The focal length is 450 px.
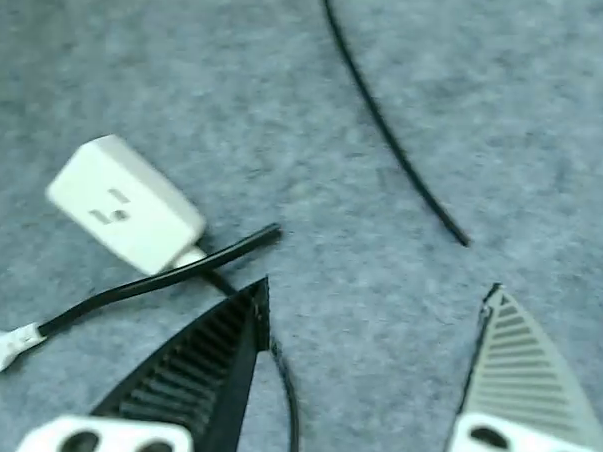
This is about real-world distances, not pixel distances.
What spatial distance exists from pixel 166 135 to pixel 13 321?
11.6 cm

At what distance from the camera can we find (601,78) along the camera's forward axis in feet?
0.471

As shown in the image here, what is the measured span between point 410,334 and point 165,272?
96mm

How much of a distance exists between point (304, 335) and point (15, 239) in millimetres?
131

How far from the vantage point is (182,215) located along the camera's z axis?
160 millimetres

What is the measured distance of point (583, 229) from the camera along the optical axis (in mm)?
154

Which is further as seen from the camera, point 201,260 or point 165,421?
point 201,260

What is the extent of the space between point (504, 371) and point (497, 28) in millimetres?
109

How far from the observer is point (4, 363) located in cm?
20.3

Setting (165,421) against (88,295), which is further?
(88,295)

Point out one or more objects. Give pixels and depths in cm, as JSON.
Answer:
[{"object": "white cube socket", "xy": [126, 203], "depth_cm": 15.7}]

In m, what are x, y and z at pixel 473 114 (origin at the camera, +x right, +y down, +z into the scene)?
(0.057, -0.037, 0.152)

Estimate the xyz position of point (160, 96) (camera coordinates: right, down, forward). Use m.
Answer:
(-0.053, -0.048, 0.168)

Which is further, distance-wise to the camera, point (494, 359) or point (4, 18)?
point (4, 18)

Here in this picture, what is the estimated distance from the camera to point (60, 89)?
175 mm

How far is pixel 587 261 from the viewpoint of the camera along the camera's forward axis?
6.16 inches

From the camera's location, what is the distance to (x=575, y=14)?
0.141 metres

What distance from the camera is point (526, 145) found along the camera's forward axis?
0.151 metres
